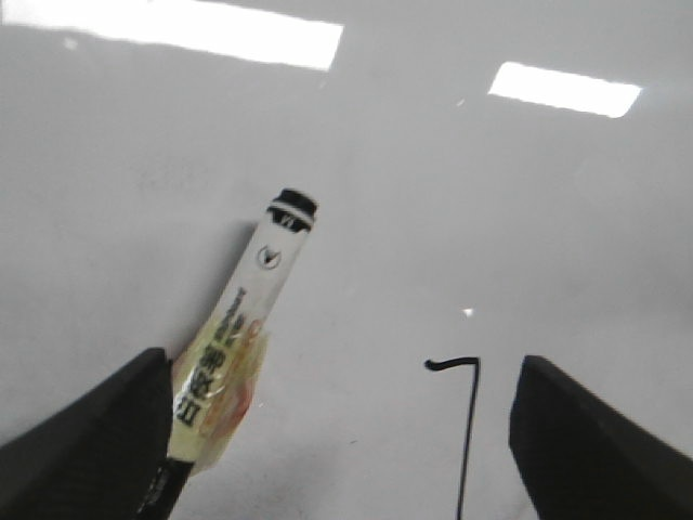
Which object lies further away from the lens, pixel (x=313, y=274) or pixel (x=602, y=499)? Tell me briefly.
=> Pixel (x=313, y=274) is deeper.
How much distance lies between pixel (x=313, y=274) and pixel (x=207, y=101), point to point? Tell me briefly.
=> Looks like 67 millimeters.
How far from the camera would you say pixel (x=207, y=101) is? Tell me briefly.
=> 167 millimeters, roughly.
